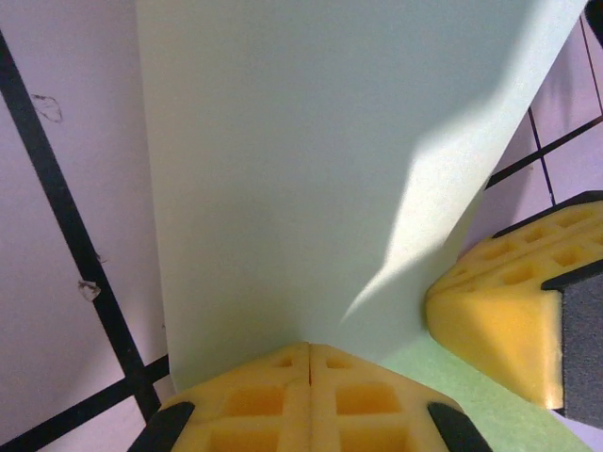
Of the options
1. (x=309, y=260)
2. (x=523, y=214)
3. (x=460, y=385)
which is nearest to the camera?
(x=309, y=260)

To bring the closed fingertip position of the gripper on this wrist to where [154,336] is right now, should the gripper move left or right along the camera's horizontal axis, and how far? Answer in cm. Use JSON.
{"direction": "left", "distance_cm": 3.2}

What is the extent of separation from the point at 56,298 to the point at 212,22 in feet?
0.209

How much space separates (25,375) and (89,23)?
2.72 inches

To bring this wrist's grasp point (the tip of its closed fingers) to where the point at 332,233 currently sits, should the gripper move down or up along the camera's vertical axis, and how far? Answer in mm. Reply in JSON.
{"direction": "up", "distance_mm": 33}

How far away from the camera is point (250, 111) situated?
0.088m

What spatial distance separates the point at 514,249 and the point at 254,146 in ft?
0.293

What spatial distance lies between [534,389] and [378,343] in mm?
41

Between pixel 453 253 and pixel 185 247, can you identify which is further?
pixel 453 253

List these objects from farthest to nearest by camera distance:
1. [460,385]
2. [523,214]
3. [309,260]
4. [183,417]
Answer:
[523,214]
[460,385]
[309,260]
[183,417]

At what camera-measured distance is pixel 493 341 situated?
0.101 m

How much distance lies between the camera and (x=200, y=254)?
8.1 cm

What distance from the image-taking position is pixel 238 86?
86 millimetres

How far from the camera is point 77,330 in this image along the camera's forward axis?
0.070 meters

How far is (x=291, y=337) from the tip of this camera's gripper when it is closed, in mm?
7

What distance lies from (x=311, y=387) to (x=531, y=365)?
62 millimetres

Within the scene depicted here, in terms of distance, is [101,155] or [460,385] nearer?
[101,155]

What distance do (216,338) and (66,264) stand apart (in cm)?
3.4

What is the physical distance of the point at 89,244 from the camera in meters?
0.072

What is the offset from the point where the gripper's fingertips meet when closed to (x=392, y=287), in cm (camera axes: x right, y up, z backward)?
(2.7, 1.6, -2.1)

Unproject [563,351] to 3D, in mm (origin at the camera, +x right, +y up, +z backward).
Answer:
(64, -30, -90)

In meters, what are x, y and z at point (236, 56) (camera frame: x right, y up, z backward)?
(-0.015, 0.039, -0.084)

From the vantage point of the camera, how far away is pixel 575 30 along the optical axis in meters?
0.224

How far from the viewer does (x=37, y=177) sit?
0.224 feet

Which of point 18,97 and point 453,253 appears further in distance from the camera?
point 453,253

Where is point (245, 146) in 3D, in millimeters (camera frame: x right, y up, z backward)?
(-13, 19, -86)

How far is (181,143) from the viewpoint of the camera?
8.0cm
